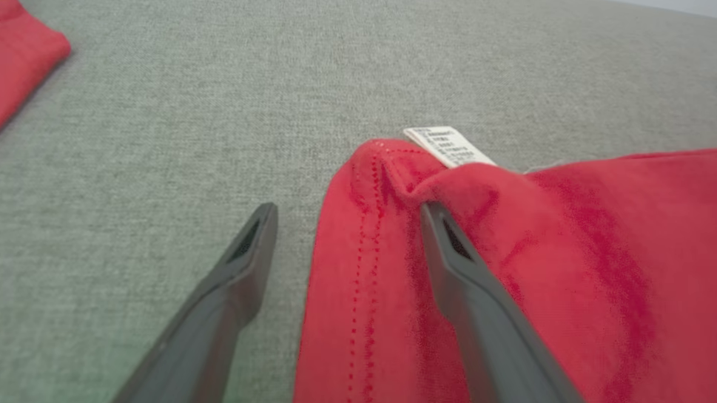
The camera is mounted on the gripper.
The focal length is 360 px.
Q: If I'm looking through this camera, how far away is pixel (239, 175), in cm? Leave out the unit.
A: 10.6
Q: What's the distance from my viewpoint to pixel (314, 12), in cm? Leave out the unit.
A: 16.9
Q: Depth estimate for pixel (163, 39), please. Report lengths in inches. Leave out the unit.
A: 5.5
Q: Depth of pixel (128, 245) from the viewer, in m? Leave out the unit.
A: 0.089
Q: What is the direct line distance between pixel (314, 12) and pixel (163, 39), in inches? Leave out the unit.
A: 2.8
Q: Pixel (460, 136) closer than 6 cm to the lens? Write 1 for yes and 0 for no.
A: 0
